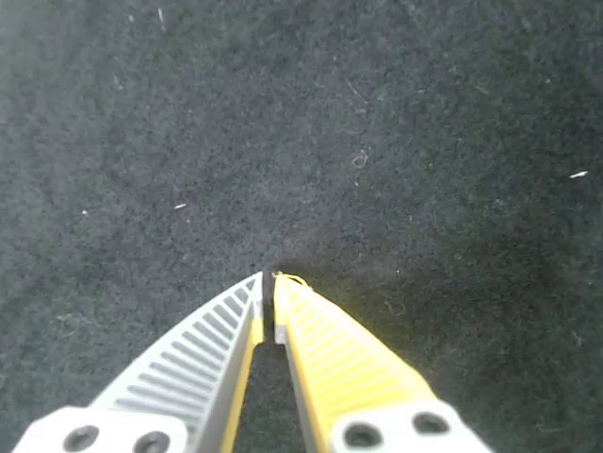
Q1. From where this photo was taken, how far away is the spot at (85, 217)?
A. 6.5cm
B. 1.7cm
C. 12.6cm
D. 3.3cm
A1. C

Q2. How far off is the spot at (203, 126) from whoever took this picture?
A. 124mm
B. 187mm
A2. A

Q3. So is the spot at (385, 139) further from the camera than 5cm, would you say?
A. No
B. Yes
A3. B

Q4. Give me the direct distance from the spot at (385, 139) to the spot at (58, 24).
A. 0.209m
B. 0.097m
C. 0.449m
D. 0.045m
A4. B

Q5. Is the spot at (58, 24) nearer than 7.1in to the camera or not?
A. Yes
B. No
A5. A

